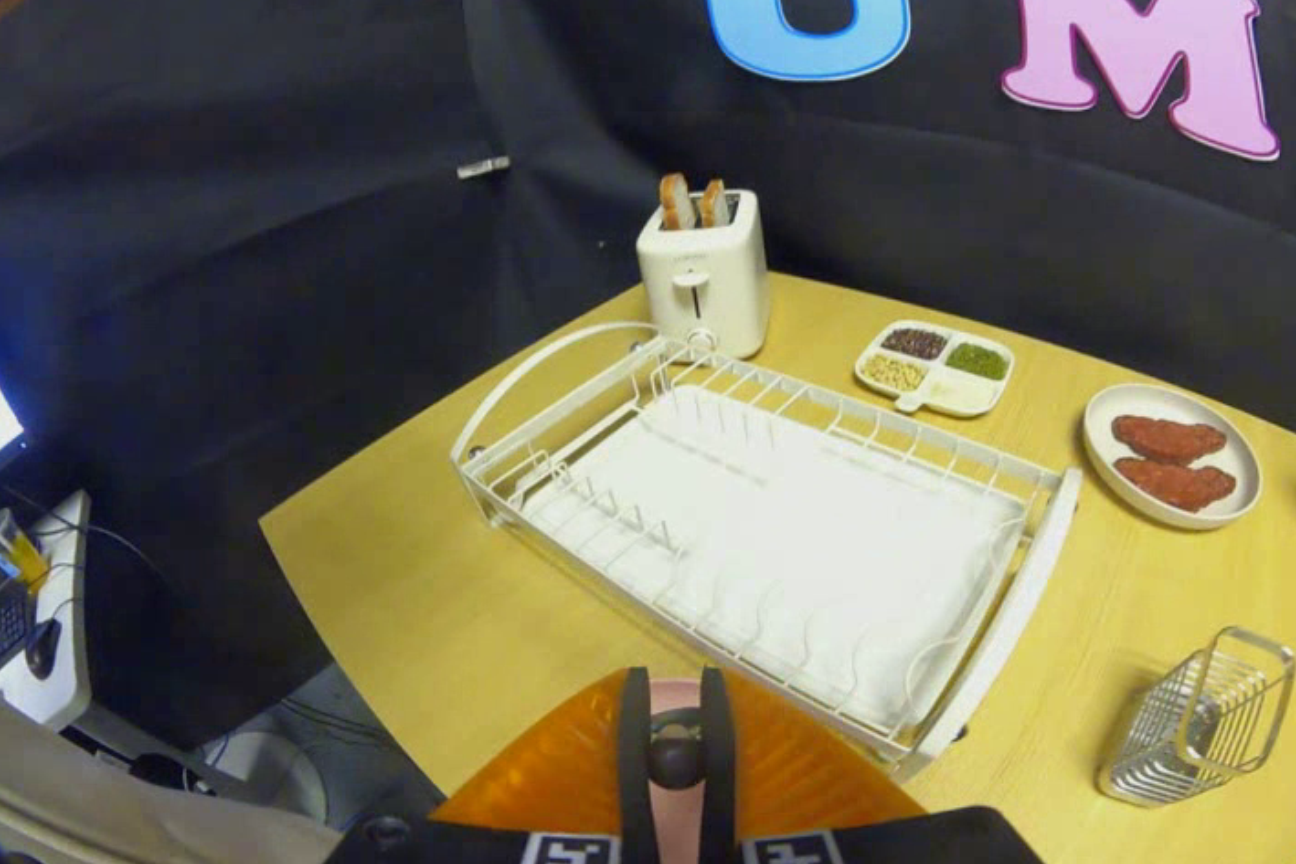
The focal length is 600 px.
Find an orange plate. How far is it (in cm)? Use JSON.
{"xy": [540, 775], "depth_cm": 8.8}
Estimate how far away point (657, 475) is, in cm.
51.2
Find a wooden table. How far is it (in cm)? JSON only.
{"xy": [395, 583], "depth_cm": 44.5}
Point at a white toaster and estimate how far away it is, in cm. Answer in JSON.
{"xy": [706, 273], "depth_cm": 56.8}
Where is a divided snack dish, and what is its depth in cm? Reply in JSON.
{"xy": [936, 368], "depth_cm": 58.4}
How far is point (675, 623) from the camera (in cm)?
34.5
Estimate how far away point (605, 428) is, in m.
0.58
